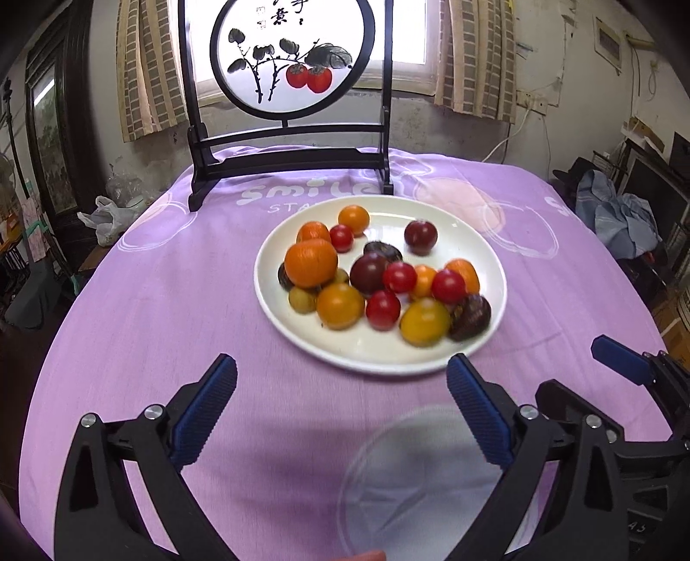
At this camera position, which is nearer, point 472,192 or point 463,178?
point 472,192

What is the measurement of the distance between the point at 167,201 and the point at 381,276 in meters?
0.443

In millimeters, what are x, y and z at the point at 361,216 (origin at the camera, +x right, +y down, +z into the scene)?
(24, -81, 309)

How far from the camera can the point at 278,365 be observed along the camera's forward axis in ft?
0.690

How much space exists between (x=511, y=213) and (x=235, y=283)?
0.436m

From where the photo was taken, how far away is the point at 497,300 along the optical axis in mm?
220

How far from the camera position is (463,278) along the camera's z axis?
8.11 inches

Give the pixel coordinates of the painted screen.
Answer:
(293, 56)

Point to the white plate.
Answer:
[487, 241]

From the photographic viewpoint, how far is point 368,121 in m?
0.912

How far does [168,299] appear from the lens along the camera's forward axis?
10.11 inches

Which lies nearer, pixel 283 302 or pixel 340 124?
pixel 283 302

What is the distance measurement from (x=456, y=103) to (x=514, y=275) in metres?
0.714

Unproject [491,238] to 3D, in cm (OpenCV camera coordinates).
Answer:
(21.6, -6.6, 33.4)

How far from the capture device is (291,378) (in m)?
0.203

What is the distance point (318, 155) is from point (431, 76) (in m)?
0.751

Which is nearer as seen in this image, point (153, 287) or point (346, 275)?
point (346, 275)

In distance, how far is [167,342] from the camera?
0.717ft

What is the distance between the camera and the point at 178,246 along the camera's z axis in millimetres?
321
